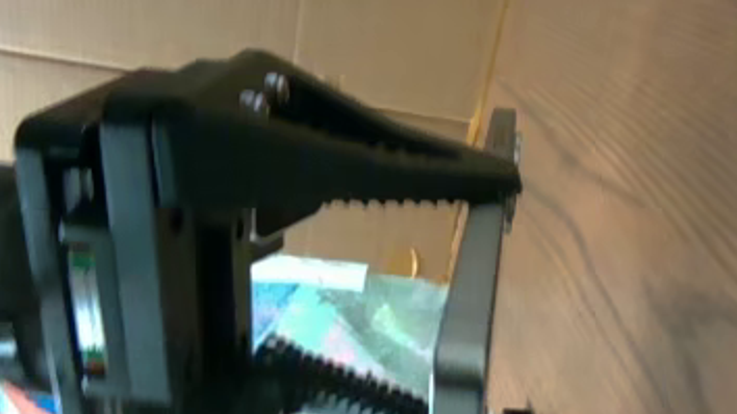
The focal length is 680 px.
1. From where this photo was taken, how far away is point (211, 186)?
~14.1 cm
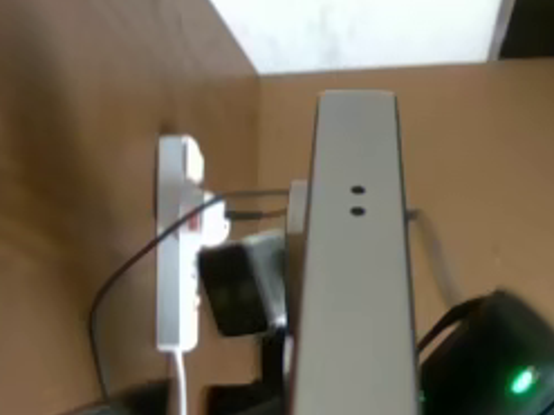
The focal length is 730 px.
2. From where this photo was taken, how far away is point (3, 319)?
~45.7 cm
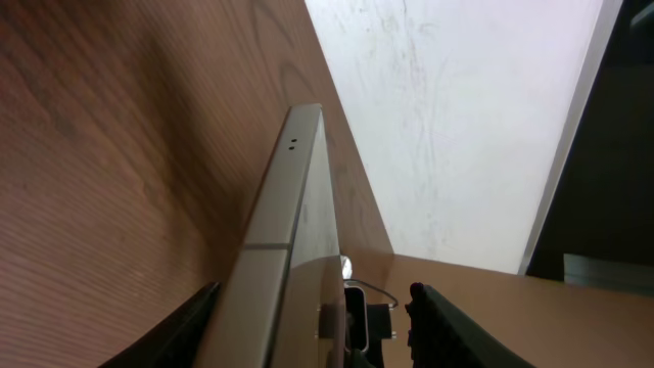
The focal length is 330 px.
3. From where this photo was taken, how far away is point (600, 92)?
~45.4 cm
